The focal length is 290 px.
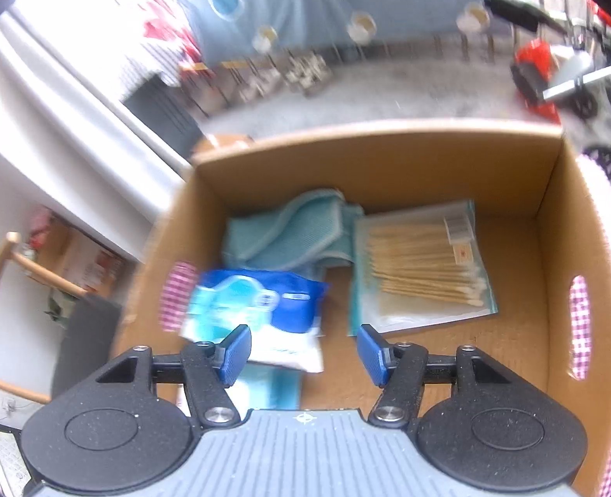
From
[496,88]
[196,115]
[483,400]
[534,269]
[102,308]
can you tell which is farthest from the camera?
[196,115]

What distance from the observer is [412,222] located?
0.871 feet

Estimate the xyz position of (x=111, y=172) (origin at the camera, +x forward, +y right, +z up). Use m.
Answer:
(0.838, -0.681, 0.275)

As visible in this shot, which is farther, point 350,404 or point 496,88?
point 496,88

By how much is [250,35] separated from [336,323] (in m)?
1.67

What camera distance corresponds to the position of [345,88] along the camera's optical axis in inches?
49.61

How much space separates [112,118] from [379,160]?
1.04 meters

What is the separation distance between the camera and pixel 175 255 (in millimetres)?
286

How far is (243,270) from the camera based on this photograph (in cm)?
28.9

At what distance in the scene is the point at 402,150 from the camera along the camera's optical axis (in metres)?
0.22

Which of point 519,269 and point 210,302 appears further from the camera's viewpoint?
point 210,302

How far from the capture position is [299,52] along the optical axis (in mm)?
1357

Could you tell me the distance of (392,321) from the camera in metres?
0.24

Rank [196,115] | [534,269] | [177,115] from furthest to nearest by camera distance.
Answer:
[196,115] > [177,115] > [534,269]

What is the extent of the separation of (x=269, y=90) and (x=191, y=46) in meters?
0.65

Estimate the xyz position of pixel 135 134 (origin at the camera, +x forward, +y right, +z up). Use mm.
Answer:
(930, -660, 452)

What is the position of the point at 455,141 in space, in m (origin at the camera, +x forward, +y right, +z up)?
(0.193, 0.115, 0.084)

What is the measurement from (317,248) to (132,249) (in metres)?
1.10

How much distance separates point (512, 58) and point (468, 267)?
1.49m

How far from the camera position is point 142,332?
0.798 ft

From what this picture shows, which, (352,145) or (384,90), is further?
(384,90)

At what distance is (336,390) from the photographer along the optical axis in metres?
0.24

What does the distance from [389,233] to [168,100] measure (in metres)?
1.37
